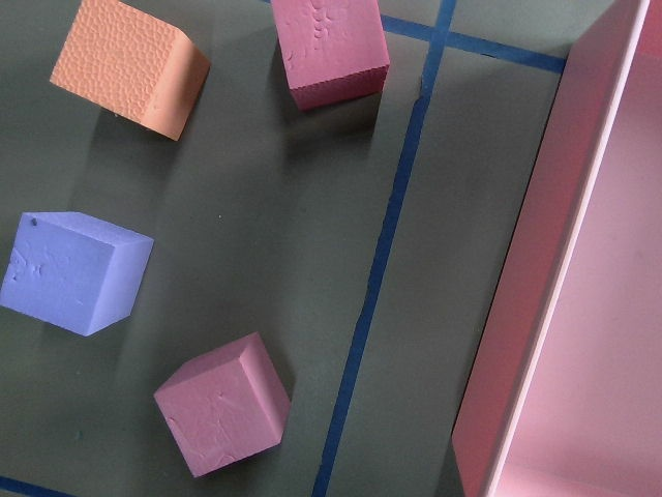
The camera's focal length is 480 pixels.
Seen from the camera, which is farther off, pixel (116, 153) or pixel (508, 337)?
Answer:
pixel (116, 153)
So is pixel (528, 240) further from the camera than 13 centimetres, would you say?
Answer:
yep
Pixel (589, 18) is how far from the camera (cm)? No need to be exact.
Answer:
32
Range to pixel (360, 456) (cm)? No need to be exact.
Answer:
35
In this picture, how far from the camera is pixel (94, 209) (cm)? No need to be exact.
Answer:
35
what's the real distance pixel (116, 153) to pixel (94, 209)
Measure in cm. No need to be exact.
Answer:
4
